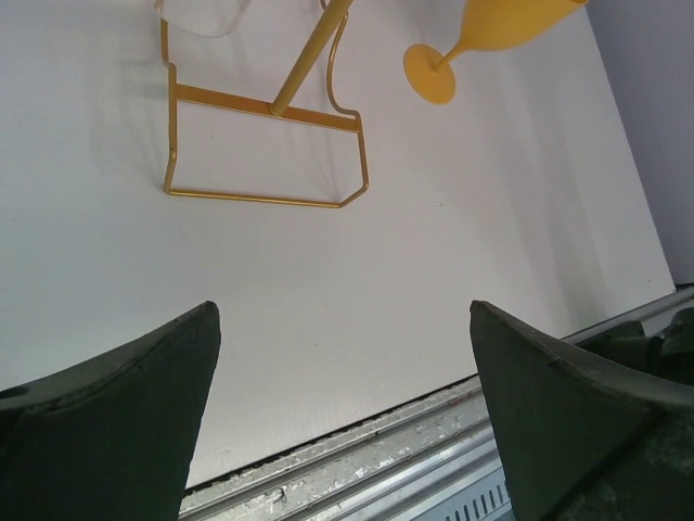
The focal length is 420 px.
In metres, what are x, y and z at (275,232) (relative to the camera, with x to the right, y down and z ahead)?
(-0.061, -0.023, 0.349)

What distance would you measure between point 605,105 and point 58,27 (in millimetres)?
734

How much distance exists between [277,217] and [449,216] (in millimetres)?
194

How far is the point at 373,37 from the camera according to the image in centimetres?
45.1

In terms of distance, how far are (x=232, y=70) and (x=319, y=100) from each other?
82 millimetres

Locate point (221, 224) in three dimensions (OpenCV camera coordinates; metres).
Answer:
(-0.100, -0.029, 0.328)

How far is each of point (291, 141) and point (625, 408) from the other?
0.348 metres

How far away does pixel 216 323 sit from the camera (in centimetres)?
14.6

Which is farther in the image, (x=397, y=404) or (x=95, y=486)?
(x=397, y=404)

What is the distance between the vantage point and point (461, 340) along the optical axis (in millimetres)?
423

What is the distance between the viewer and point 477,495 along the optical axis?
15.36 inches

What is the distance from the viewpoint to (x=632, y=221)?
2.100 ft

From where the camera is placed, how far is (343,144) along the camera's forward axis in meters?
0.402

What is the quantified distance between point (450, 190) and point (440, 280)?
0.340ft

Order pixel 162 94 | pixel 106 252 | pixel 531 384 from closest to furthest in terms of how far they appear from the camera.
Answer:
pixel 531 384
pixel 106 252
pixel 162 94

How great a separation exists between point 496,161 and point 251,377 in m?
0.378

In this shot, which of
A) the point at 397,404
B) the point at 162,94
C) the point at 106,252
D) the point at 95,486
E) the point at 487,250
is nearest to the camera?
the point at 95,486

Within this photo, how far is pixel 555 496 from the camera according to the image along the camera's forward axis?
0.293 ft

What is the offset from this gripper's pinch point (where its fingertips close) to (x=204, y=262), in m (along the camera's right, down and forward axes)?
(-0.107, -0.018, 0.166)

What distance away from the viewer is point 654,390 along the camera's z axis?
0.072 m

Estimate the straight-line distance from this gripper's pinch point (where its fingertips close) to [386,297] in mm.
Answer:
243

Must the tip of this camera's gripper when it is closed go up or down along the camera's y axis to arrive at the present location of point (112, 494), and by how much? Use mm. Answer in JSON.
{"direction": "down", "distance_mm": 27}

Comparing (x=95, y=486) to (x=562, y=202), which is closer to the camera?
(x=95, y=486)

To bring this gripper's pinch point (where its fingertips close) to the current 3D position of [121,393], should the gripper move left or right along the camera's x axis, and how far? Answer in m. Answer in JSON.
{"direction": "left", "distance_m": 0.044}

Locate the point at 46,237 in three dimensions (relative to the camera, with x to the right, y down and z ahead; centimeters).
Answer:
(-19.7, -1.6, 27.0)

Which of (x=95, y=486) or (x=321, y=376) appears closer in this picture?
(x=95, y=486)

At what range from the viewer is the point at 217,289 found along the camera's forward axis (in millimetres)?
316
